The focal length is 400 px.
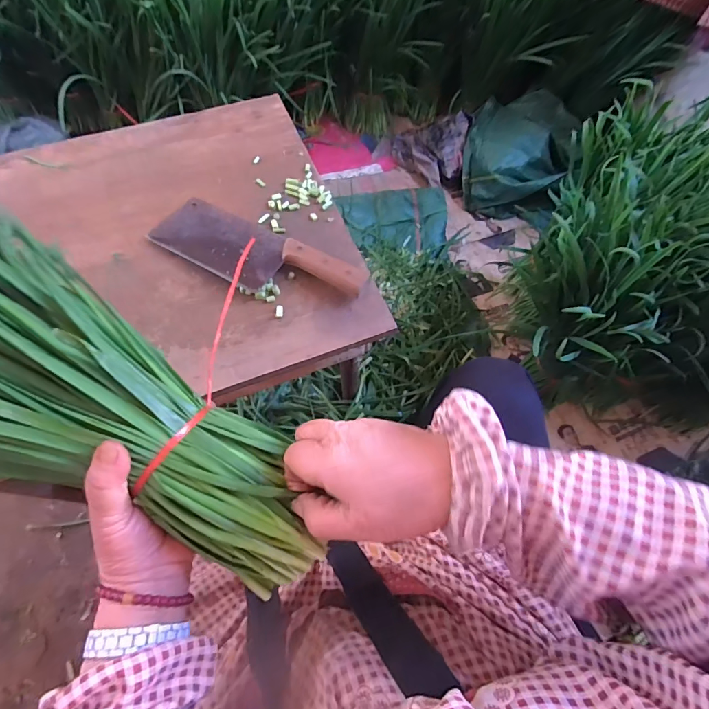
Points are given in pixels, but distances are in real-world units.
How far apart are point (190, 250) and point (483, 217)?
0.824m

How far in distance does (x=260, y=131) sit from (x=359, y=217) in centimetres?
41.5

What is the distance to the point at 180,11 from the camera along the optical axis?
2.624ft

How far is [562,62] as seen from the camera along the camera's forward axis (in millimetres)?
1058

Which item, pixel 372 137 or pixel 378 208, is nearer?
pixel 378 208

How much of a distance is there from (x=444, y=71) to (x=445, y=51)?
0.043 meters

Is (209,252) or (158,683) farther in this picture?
(209,252)

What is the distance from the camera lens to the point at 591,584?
0.705ft

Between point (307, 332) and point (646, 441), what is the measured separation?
2.620 ft

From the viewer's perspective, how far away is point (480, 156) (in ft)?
3.385

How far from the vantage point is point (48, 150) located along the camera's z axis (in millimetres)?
577

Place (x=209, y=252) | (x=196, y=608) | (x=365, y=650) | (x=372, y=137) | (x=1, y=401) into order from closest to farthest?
(x=1, y=401)
(x=365, y=650)
(x=196, y=608)
(x=209, y=252)
(x=372, y=137)

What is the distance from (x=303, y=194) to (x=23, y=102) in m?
0.996

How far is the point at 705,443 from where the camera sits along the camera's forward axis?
0.805 m

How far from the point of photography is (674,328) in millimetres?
565

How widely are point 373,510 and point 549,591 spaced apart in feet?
0.458

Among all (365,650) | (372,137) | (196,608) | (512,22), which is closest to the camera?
(365,650)

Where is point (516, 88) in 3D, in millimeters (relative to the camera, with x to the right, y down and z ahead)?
(467, -765, 1163)

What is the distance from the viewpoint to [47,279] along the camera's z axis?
272 mm

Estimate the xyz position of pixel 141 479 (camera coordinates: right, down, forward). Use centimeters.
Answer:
(-13.8, 8.1, 26.2)

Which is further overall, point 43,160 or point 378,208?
point 378,208

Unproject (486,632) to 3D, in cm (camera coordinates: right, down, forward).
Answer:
(10.2, 21.4, 31.2)

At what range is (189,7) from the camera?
797 mm
